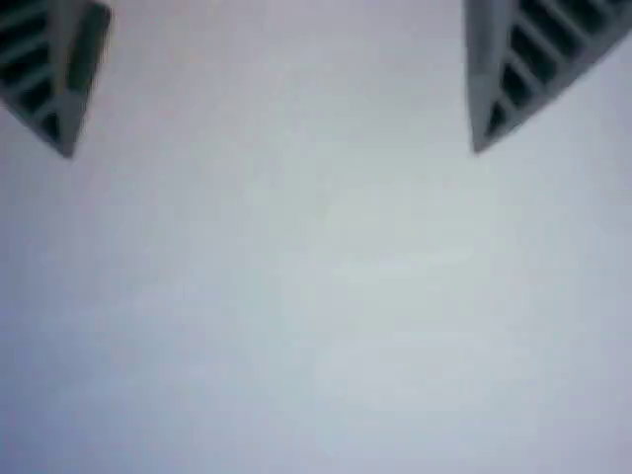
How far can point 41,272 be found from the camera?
201 mm

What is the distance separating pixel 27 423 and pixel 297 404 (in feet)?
0.347

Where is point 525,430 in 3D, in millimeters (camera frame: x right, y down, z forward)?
(87, 79, 179)

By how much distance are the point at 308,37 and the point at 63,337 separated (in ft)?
0.660

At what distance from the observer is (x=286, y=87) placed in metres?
0.246

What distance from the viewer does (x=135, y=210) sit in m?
0.214

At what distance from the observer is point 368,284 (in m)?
0.202

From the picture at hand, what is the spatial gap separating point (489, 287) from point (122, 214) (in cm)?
17.3

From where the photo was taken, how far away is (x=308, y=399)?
0.181m

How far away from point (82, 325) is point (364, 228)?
0.131 metres

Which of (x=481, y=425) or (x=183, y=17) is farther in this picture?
(x=183, y=17)

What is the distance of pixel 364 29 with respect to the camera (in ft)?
0.873

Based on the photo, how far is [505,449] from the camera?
176 mm

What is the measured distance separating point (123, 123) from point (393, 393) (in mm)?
185

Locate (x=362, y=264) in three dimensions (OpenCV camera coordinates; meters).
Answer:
(0.026, 0.015, 0.206)

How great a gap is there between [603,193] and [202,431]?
218mm

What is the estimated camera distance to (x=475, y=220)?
0.217 m

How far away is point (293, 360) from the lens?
0.187 m

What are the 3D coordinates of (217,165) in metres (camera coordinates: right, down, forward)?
(-0.044, -0.033, 0.226)

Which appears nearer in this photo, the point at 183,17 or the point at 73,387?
the point at 73,387
